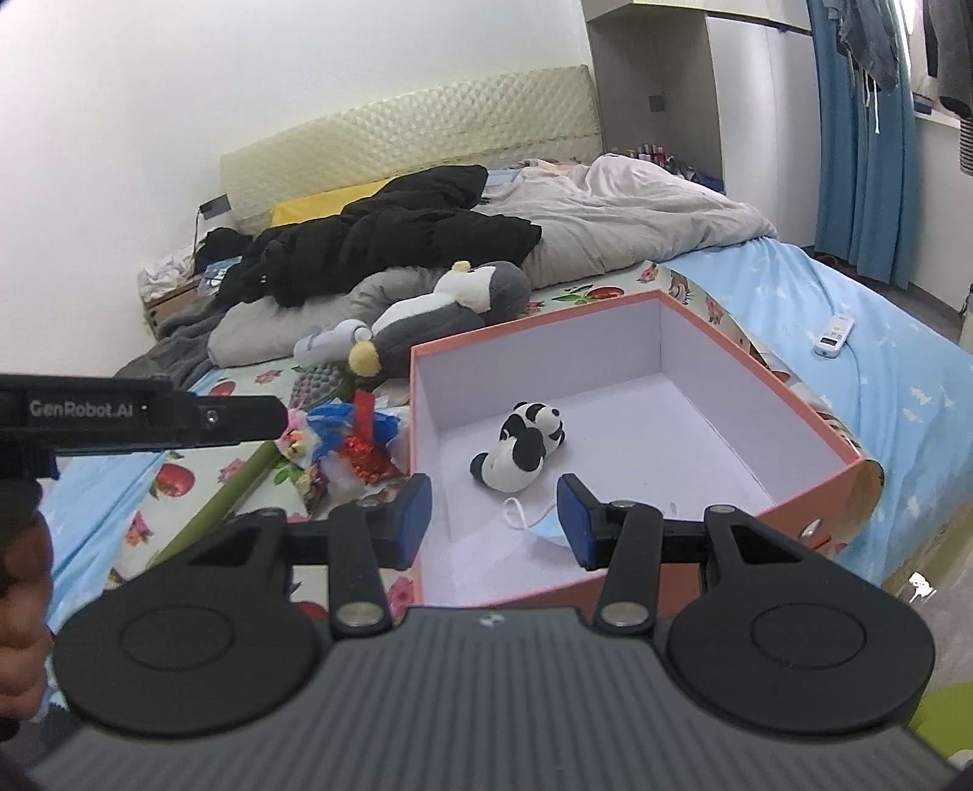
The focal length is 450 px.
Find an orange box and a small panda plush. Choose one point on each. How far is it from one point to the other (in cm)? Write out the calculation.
Orange box: pixel (674, 421), depth: about 48.7 cm
Small panda plush: pixel (532, 432), depth: about 42.1 cm
Difference in the image plane: about 17.0 cm
Depth difference = 48.7 - 42.1 = 6.6 cm
Straight-line distance = sqrt(difference in the image plane^2 + depth difference^2) = sqrt(17.0^2 + 6.6^2) = 18.2 cm
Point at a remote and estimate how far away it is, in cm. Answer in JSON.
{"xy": [836, 333], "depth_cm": 54.3}
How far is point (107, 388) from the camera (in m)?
0.093
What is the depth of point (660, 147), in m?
2.021
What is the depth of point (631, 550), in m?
0.073
